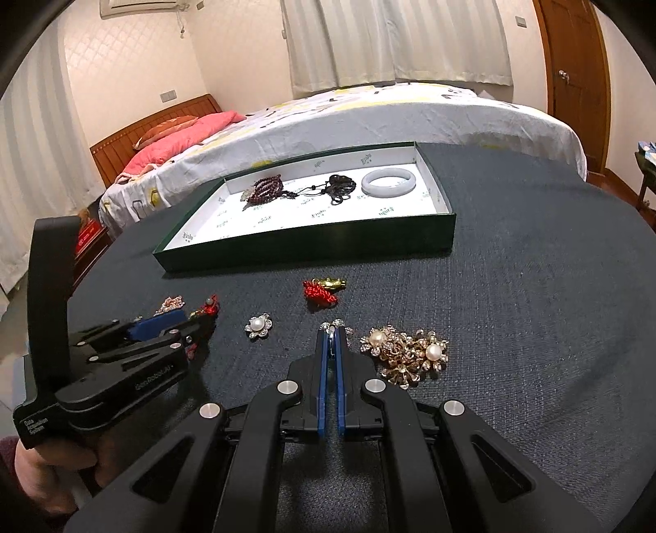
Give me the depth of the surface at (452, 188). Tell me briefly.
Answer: Approximately 274 mm.
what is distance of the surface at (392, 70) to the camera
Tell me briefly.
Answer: It's about 1303 mm away.
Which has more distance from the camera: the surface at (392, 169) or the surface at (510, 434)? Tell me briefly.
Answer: The surface at (392, 169) sits farther back.
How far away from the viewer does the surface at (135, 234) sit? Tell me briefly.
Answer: The depth is 455 mm.
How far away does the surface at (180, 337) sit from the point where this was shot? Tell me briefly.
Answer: The surface at (180, 337) sits about 135 mm away.
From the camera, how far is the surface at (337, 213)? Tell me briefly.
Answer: About 273 mm.
